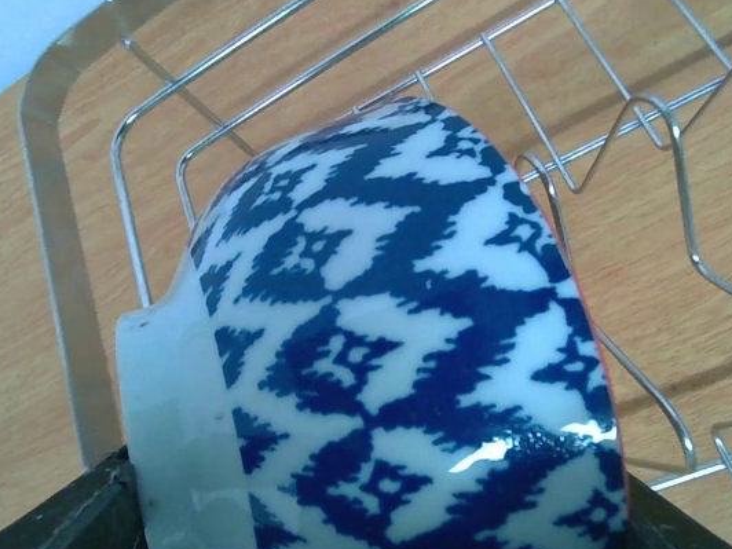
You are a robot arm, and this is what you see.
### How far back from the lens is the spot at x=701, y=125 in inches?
The distance between the lens and the spot at x=701, y=125 is 8 inches.

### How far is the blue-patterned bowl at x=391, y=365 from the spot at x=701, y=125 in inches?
As the crow flies, the blue-patterned bowl at x=391, y=365 to the spot at x=701, y=125 is 8 inches.

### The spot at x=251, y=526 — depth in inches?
The camera is separated from the spot at x=251, y=526 by 3 inches.

